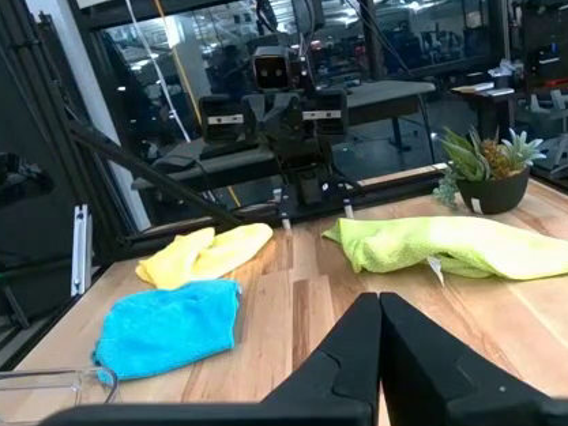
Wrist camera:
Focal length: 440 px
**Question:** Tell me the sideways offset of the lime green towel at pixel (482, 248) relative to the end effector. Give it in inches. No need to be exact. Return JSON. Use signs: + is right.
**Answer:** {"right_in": 6}

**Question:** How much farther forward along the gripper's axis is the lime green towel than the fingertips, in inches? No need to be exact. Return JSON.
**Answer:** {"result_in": 14}

